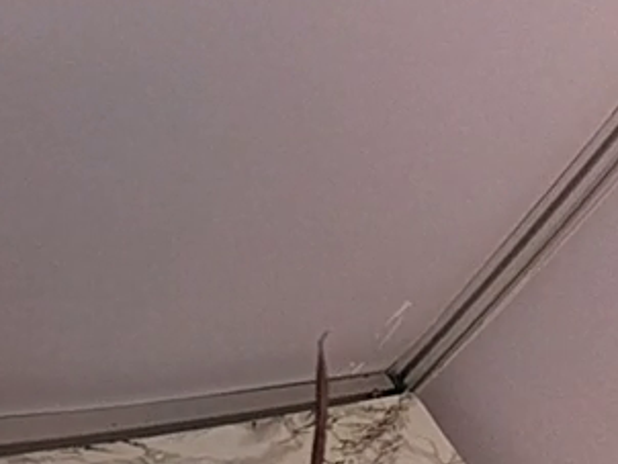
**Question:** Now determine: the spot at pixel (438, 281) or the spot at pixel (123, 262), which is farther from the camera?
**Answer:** the spot at pixel (438, 281)

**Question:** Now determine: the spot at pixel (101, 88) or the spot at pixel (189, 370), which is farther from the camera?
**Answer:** the spot at pixel (189, 370)

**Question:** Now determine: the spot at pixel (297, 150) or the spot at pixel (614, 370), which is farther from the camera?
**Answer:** the spot at pixel (614, 370)

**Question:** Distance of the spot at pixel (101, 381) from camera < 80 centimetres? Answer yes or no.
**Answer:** yes

